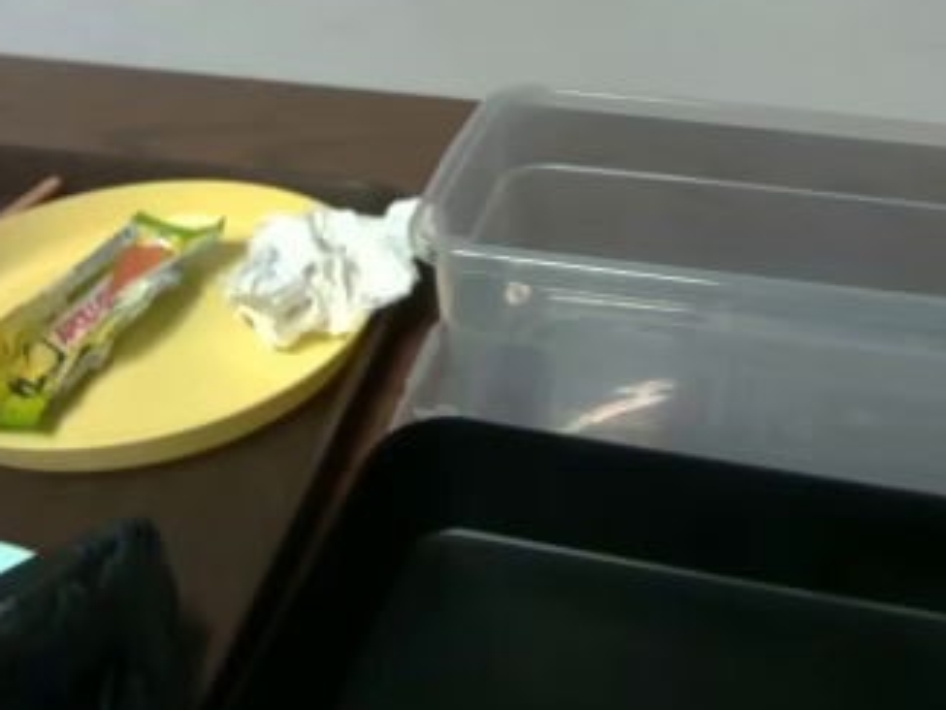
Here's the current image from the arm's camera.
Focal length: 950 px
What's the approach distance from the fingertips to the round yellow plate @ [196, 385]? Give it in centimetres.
22.7 cm from the fingertips.
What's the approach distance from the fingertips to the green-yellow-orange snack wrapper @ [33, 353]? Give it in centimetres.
22.1 cm from the fingertips.
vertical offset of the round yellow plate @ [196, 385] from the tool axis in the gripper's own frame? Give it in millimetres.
In the tool frame, the vertical correction needed to align with the round yellow plate @ [196, 385] is 124 mm down.
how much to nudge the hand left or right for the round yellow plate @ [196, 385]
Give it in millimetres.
Just about 160 mm left.
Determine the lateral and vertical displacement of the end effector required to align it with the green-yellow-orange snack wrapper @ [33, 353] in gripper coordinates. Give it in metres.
In the gripper frame, pointing the fingers straight at the green-yellow-orange snack wrapper @ [33, 353] calls for a shift of 0.214 m left and 0.106 m down.
